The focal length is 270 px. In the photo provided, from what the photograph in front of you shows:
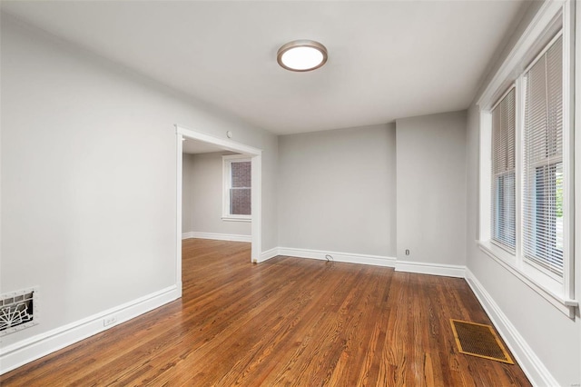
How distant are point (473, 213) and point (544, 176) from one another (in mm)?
2047

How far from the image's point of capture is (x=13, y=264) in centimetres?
195

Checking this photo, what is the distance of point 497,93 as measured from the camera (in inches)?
106

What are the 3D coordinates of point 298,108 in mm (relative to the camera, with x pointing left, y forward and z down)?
(-117, 4016, -1284)

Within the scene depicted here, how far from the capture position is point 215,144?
13.1 feet

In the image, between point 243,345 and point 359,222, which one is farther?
point 359,222

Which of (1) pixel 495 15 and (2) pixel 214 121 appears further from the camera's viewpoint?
(2) pixel 214 121

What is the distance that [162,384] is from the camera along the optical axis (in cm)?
177

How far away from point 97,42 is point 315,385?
323cm

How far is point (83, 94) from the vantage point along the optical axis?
7.87 ft

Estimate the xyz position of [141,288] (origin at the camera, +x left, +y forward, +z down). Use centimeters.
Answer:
(162, 288, 103)

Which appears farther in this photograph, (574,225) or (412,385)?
(412,385)

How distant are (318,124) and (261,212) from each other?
1986 mm

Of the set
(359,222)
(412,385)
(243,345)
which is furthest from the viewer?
(359,222)

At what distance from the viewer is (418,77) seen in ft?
9.78

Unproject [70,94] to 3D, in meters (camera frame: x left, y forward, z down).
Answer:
(1.90, 2.30, -0.85)

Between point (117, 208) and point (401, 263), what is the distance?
4.20 m

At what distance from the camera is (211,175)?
7902 millimetres

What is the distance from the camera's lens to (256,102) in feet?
12.3

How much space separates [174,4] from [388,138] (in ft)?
13.0

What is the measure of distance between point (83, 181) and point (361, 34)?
2728 millimetres

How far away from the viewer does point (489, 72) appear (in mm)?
2809

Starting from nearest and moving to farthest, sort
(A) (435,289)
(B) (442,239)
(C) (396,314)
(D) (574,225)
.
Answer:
(D) (574,225)
(C) (396,314)
(A) (435,289)
(B) (442,239)
